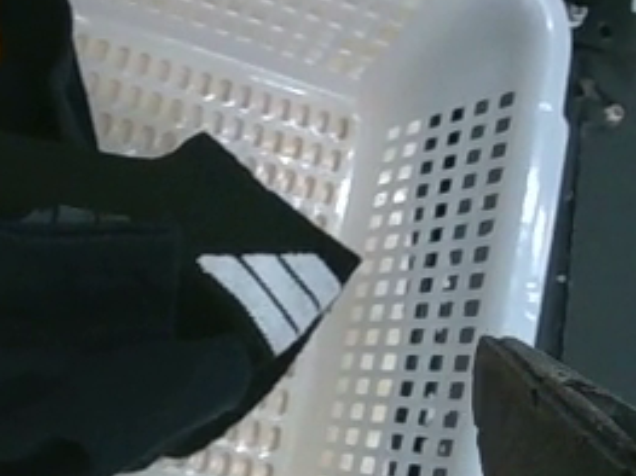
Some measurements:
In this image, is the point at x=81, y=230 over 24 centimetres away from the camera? Yes.
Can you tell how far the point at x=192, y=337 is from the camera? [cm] Depth: 39.2 centimetres.
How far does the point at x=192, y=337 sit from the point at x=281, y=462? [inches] roughly 3.4 inches
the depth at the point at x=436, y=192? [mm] The camera is 433 millimetres from the point at x=436, y=192.
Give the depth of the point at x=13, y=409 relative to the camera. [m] Looks like 0.334 metres.
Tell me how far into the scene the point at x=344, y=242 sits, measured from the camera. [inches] It's about 18.5 inches away.
